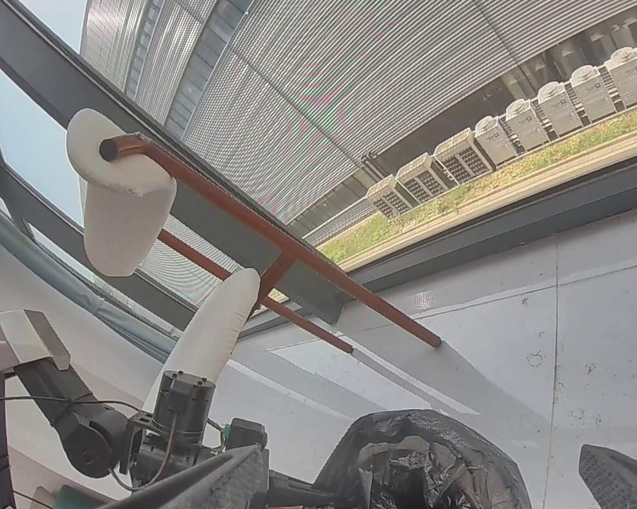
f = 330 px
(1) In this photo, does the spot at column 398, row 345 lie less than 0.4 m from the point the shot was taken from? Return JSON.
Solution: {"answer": false}
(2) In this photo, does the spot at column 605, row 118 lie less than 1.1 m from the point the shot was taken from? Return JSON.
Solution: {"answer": true}
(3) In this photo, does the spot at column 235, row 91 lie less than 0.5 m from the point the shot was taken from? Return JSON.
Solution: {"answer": false}
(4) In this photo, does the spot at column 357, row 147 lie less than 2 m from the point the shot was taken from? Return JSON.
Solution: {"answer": true}
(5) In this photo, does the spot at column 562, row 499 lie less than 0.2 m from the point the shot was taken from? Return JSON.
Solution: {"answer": false}
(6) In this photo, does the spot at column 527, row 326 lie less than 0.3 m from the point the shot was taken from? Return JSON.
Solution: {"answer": false}
